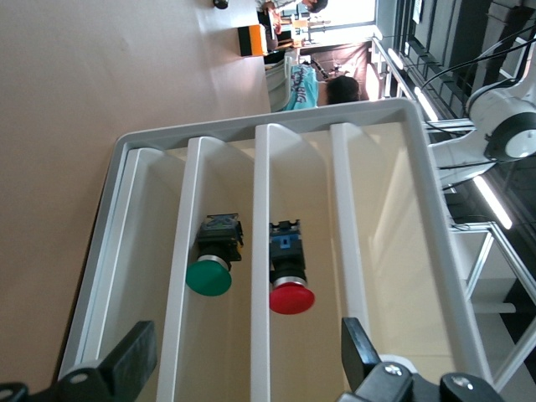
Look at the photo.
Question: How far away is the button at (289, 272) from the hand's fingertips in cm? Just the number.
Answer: 9.5

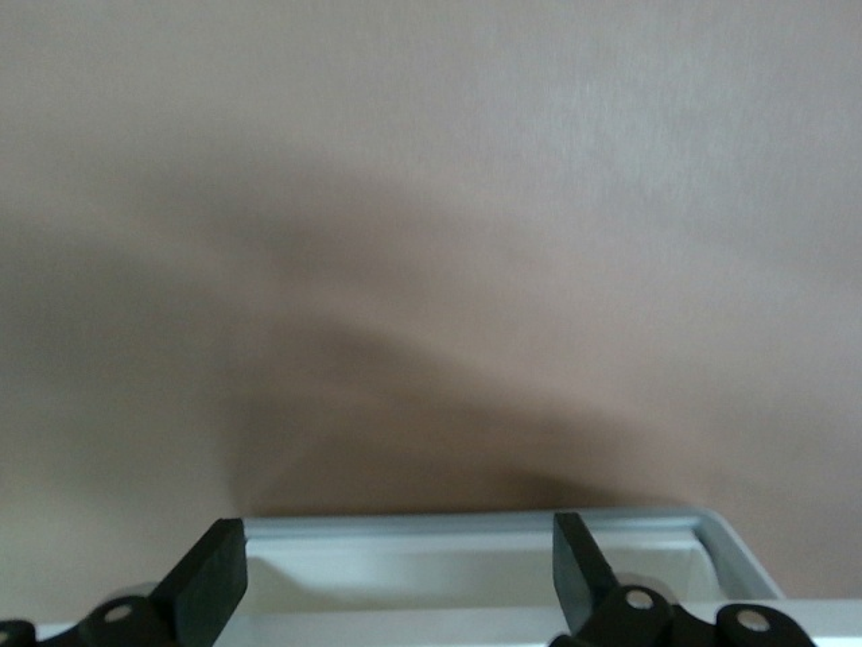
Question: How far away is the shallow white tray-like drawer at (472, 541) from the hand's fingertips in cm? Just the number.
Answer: 13.1

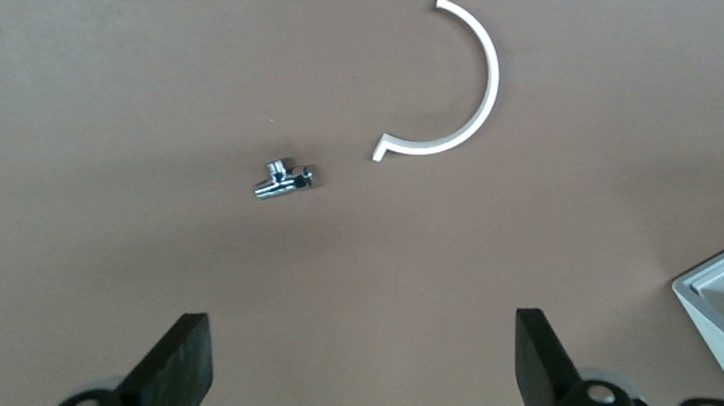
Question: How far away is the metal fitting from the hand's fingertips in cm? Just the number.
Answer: 39.5

